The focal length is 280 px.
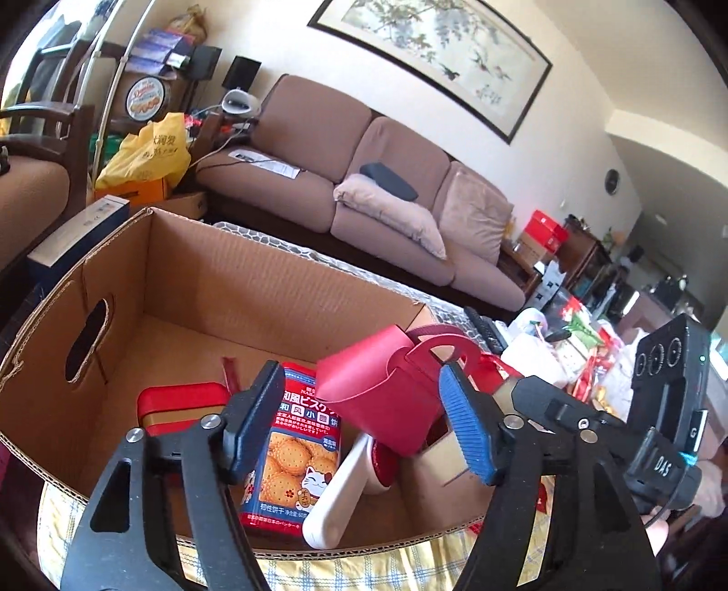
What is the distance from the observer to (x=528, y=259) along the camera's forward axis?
6.866 ft

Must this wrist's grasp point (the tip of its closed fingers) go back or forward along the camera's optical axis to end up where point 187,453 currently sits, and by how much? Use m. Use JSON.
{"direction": "back", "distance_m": 0.075}

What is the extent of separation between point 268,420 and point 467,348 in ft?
0.589

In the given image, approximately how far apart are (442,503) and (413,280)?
3.664ft

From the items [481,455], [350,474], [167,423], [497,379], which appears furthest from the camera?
[497,379]

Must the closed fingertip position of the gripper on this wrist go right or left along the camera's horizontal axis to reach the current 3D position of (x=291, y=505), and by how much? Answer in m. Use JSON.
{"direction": "left", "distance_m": 0.046}

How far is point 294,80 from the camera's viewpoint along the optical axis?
4.175ft

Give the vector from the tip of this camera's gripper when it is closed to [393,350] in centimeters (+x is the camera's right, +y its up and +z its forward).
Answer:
(2.5, -0.9, 7.9)

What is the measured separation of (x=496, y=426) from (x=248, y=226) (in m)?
1.156

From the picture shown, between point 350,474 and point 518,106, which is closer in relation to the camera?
point 350,474

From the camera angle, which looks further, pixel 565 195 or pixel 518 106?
pixel 565 195

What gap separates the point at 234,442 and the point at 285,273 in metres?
0.238

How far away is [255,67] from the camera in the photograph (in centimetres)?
114.9

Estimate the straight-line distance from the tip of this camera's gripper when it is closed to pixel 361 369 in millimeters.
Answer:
84

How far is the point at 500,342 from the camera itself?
0.745 meters

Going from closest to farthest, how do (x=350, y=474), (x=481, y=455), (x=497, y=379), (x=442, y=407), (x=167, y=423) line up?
(x=481, y=455) → (x=167, y=423) → (x=350, y=474) → (x=442, y=407) → (x=497, y=379)

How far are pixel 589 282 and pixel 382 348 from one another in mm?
3171

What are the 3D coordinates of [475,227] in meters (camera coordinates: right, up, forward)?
(0.756, 0.435, 1.715)

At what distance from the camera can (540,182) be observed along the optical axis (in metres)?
2.006

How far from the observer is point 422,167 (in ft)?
5.371

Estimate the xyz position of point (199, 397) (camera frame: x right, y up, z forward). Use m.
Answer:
(-0.119, -0.076, 0.172)

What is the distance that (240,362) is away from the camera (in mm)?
306

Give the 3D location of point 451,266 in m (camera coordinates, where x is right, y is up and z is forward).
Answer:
(0.443, 0.132, 1.327)

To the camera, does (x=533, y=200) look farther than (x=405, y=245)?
Yes

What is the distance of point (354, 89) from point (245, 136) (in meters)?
0.748

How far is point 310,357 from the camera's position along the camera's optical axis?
36.1cm

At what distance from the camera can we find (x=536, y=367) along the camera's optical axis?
57.3cm
